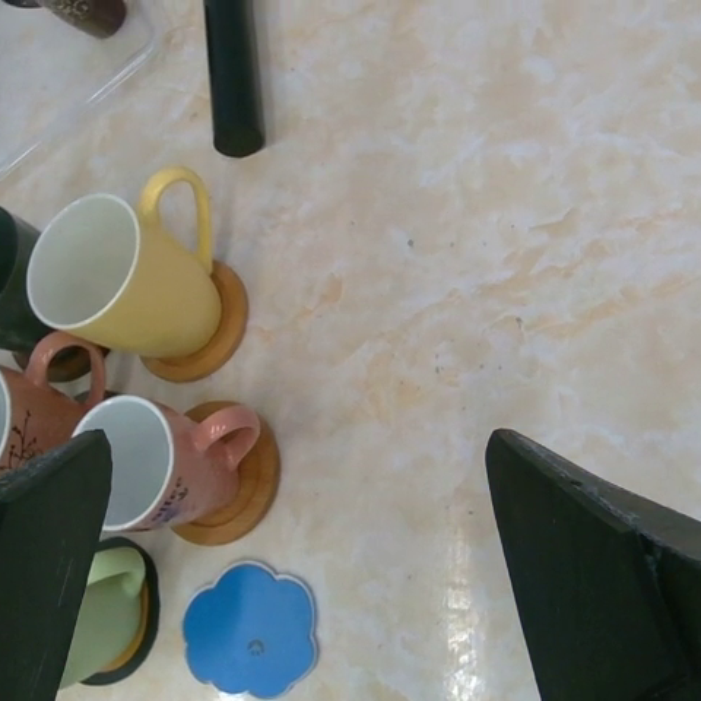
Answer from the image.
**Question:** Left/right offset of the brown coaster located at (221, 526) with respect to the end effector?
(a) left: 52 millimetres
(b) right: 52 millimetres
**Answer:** a

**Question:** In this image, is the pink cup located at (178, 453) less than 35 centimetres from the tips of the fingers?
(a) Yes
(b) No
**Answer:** a

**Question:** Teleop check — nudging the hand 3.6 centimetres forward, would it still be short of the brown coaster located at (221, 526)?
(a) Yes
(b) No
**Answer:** a

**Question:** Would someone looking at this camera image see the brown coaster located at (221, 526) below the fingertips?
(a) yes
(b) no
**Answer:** a

